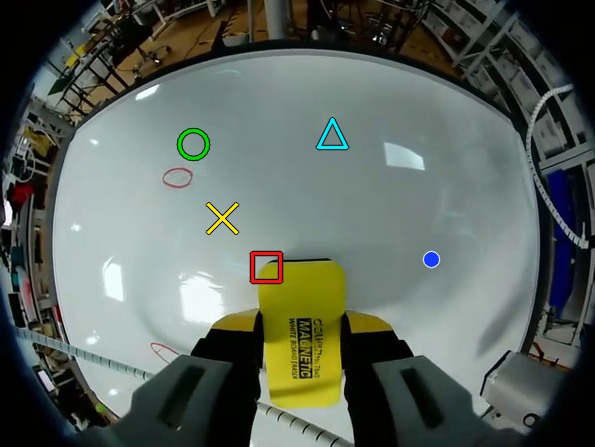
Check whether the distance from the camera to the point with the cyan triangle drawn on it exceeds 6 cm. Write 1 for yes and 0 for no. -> 1
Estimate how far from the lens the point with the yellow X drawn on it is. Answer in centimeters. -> 13.3
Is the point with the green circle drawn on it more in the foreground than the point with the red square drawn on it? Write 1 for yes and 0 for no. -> 0
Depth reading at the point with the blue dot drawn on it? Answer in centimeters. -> 13.2
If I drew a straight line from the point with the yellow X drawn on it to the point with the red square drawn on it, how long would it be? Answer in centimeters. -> 5.9
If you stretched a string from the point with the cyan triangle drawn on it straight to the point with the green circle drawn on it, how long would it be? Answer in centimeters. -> 11.6
